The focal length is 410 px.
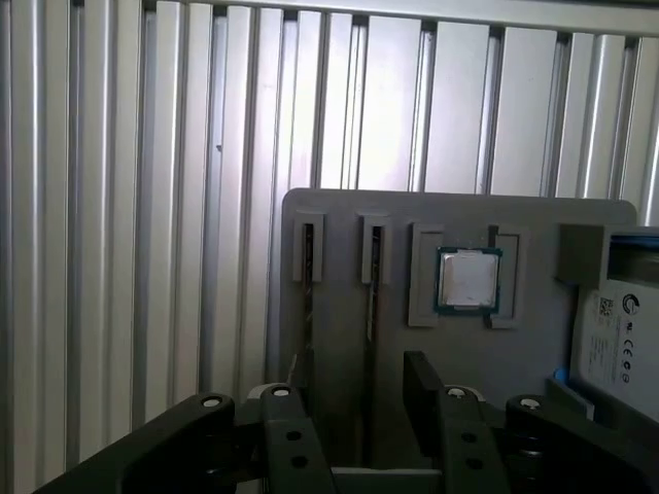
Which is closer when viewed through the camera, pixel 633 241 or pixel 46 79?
pixel 633 241

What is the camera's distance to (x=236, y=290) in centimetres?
24.2

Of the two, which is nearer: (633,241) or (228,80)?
(633,241)

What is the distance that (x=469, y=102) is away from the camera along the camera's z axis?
234 millimetres

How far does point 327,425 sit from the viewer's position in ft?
0.782

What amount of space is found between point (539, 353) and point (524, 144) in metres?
0.124

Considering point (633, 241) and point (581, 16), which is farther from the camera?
point (581, 16)

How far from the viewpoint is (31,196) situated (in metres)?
0.235

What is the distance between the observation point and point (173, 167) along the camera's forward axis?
0.772 feet

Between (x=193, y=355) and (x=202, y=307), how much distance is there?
0.030m

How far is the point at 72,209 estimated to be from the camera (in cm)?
23.7

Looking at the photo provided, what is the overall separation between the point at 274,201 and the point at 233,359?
0.324 ft

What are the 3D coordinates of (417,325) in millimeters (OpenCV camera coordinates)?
(51, 43, 236)

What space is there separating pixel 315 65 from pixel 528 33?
124 mm

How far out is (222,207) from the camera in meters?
0.237

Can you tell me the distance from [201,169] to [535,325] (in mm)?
216

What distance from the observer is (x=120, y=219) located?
23.7 cm

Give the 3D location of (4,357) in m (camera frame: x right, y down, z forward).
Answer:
(-0.197, 0.064, 0.244)

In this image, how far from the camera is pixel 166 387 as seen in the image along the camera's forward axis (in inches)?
9.70

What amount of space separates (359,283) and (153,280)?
122mm

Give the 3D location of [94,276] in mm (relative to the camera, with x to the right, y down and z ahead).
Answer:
(-140, 15, 240)
